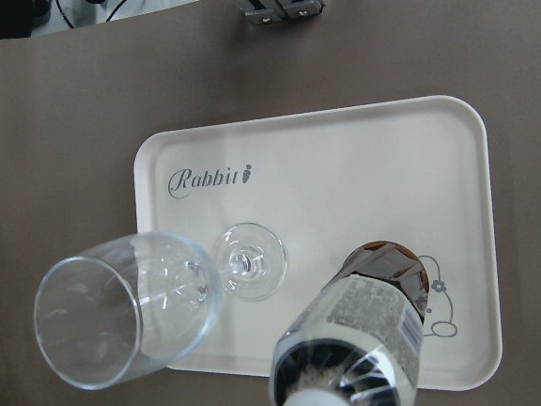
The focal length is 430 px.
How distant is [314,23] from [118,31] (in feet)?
0.664

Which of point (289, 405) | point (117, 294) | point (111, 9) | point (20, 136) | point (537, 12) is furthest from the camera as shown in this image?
point (111, 9)

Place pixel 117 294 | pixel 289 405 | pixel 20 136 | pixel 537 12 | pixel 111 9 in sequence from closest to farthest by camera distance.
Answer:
pixel 289 405 → pixel 117 294 → pixel 537 12 → pixel 20 136 → pixel 111 9

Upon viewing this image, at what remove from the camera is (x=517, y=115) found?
1.033ft

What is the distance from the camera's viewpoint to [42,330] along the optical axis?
0.708 ft

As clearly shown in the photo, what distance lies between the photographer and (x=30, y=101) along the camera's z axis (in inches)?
18.73

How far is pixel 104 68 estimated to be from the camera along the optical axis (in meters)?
0.441

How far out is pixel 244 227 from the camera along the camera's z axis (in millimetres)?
390

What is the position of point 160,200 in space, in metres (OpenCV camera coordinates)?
(-0.106, -0.002, 0.420)

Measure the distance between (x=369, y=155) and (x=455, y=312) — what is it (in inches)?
5.43

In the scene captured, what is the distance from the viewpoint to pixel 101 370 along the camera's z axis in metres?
0.207

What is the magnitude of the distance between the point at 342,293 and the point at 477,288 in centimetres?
18.9

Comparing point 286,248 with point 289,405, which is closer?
point 289,405

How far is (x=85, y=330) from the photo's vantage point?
21.5 centimetres

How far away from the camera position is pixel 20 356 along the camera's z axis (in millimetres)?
490

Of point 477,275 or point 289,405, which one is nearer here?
point 289,405

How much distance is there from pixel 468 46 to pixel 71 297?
31.7 cm

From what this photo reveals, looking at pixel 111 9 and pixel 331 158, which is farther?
pixel 111 9

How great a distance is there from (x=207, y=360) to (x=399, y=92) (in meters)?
0.290

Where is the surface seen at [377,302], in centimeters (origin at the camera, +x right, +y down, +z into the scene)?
(4.4, 4.1, 18.1)

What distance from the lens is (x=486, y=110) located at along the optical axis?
322mm

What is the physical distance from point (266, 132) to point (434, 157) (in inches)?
5.56

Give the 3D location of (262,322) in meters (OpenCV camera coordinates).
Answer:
(-0.007, 0.106, 0.387)
